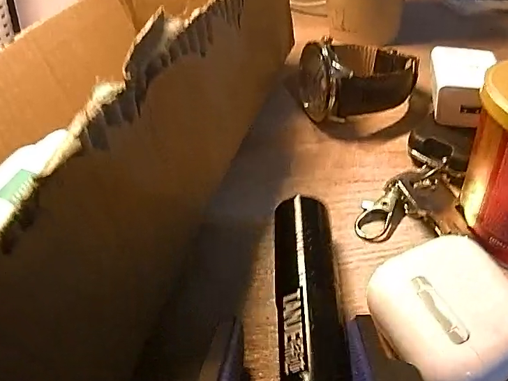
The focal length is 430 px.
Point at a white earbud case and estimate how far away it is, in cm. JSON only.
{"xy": [454, 316], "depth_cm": 11.1}
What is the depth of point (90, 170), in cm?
8.2
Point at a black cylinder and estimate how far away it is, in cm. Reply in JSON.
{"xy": [304, 260], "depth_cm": 12.7}
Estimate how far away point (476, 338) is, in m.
0.11
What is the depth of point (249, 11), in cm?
16.2
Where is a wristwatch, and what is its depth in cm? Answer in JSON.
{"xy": [356, 86], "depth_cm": 19.4}
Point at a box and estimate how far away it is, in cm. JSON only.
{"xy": [133, 204], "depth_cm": 10.0}
